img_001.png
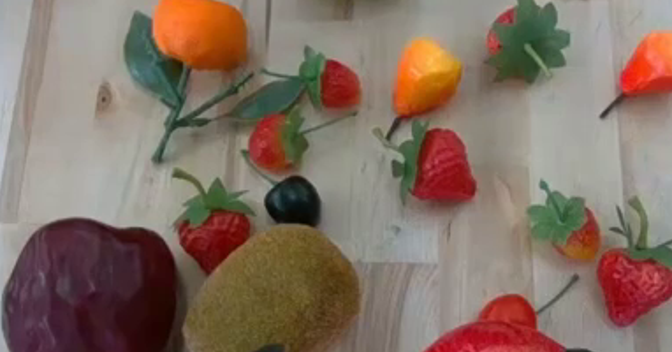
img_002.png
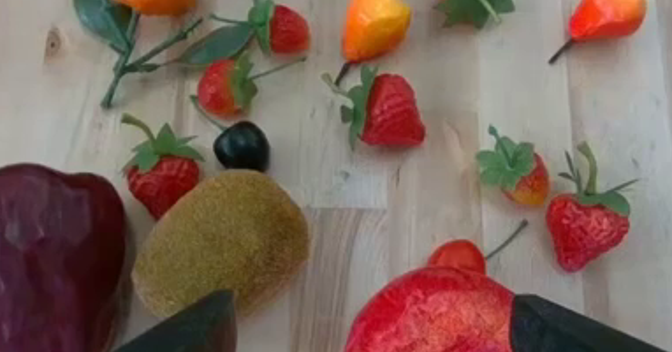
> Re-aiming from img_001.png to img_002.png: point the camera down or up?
down
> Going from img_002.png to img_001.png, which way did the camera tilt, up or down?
up
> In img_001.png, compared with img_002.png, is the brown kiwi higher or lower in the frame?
lower
